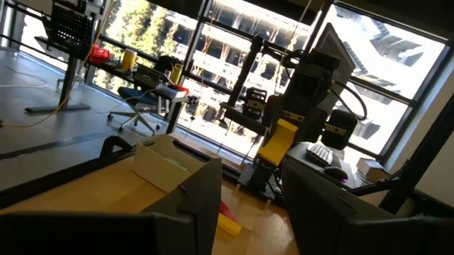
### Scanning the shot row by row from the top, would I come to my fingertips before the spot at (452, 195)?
Yes.

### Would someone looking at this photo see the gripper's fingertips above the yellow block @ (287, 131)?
No.

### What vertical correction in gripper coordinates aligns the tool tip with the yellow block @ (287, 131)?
Go 0.086 meters down.

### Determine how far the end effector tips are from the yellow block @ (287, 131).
My estimate: 0.311 meters.

